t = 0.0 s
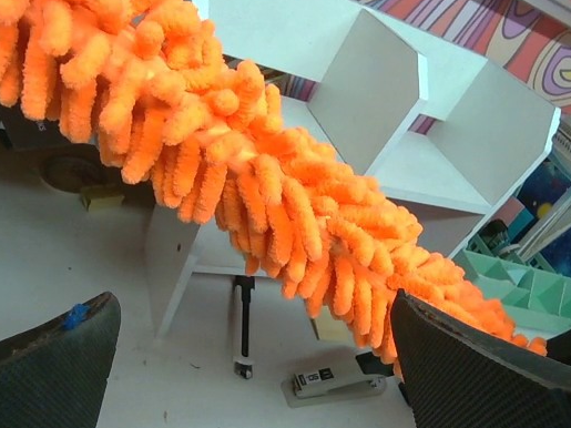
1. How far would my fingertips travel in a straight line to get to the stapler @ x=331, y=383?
It measures 37.4cm.
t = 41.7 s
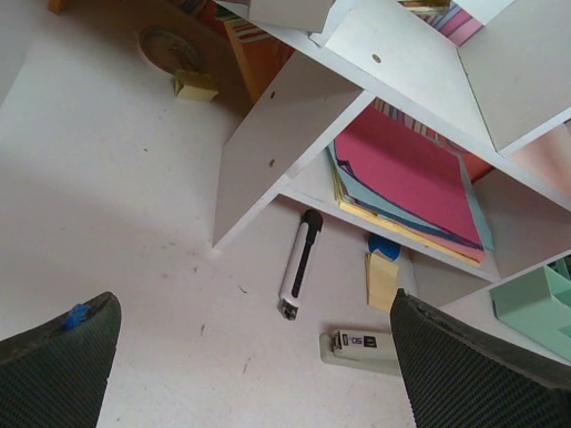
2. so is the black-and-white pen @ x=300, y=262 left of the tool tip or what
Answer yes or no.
No.
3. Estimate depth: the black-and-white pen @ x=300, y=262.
Close to 51.2cm.
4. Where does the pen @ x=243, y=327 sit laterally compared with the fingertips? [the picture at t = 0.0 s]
1.8cm to the left to line up with the pen @ x=243, y=327.
